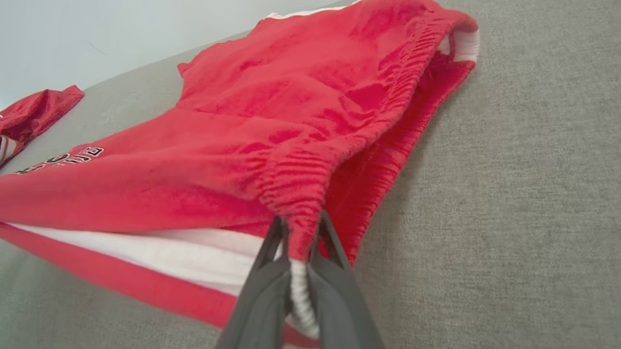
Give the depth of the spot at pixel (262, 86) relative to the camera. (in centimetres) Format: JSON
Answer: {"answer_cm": 25.0}
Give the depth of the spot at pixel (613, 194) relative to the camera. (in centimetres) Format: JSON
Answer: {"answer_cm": 13.4}
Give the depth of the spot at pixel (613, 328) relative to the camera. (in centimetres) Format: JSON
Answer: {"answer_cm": 10.7}
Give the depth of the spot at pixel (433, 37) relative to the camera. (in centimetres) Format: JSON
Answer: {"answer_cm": 19.9}
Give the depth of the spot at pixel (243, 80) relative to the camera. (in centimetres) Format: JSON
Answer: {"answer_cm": 30.6}
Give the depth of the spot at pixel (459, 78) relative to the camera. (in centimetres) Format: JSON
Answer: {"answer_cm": 21.1}
